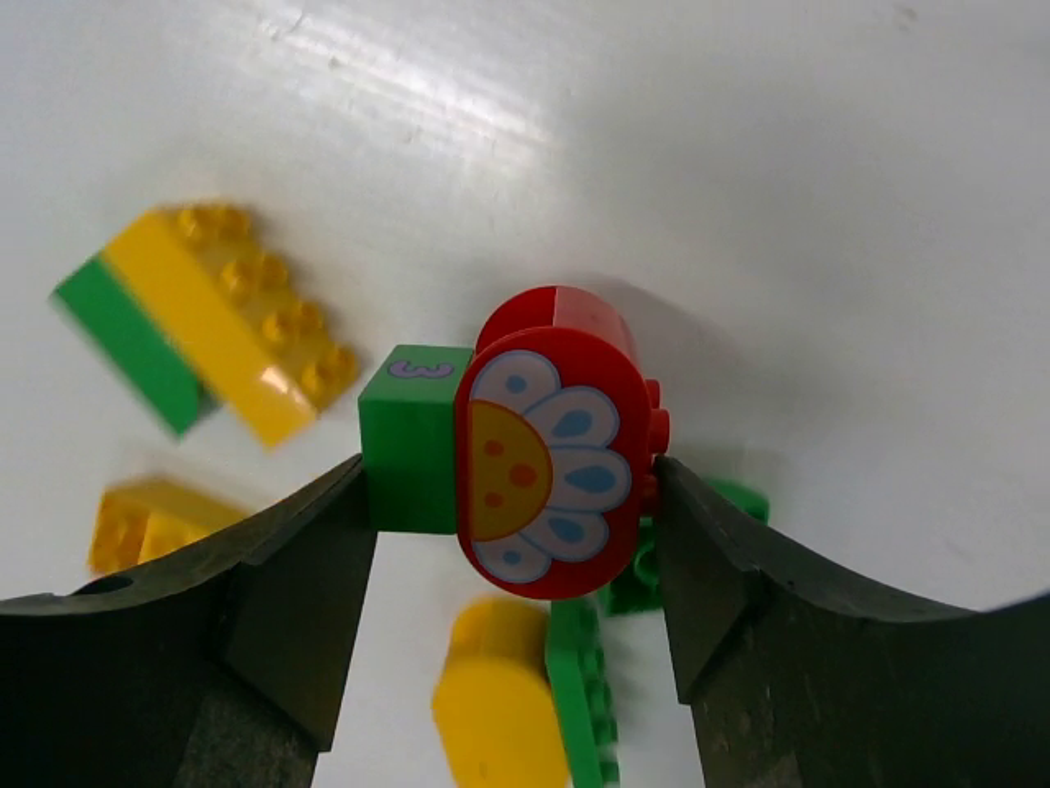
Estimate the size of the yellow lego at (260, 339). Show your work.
Real size ≈ 6.0 cm
Edge pixels: (154, 212), (319, 410)
Apparent size = √((319 − 154)² + (410 − 212)²) = 258 px
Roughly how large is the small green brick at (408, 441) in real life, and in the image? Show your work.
Real size ≈ 4.1 cm
Edge pixels: (401, 530), (417, 347)
Apparent size = √((417 − 401)² + (530 − 347)²) = 184 px
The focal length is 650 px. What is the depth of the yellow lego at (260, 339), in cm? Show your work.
Distance = focal length × real size ÷ apparent size = 650 × 6.0 ÷ 258 = 15.1 cm
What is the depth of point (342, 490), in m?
0.119
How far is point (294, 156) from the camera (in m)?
0.171
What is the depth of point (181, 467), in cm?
20.7
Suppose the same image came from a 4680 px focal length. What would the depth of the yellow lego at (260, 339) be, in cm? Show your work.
Distance = focal length × real size ÷ apparent size = 4680 × 6.0 ÷ 258 = 108.8 cm
